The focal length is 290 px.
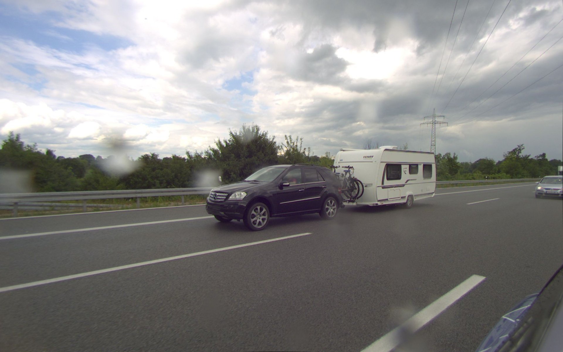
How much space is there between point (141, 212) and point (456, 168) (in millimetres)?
59284

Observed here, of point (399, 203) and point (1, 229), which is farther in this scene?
point (399, 203)

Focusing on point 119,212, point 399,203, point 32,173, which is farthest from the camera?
point 32,173

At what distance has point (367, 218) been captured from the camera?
375 inches

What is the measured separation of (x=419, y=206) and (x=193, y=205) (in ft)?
33.3

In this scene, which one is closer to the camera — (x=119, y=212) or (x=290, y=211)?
(x=290, y=211)

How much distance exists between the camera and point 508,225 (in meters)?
8.38

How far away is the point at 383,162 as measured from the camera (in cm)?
1130

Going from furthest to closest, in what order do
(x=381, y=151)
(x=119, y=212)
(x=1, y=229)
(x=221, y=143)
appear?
(x=221, y=143) > (x=381, y=151) > (x=119, y=212) > (x=1, y=229)

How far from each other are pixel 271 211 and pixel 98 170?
15.0 meters

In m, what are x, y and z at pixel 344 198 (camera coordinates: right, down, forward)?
(2.27, 0.83, 9.87)

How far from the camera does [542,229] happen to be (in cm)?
779

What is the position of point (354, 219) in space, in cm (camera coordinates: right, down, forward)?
(244, 143, 923)

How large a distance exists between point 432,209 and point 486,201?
5.58 m

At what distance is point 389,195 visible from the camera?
454 inches

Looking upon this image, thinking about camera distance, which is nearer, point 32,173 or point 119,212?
point 119,212

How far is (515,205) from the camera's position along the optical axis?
13488 millimetres

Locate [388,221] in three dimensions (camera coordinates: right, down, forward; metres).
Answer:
(3.35, 1.44, 8.82)

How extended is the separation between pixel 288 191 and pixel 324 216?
2421 mm

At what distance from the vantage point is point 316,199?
905 centimetres

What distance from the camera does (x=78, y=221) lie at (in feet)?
28.5

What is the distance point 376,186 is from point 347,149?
2.58 m

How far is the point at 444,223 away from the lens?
8494 millimetres
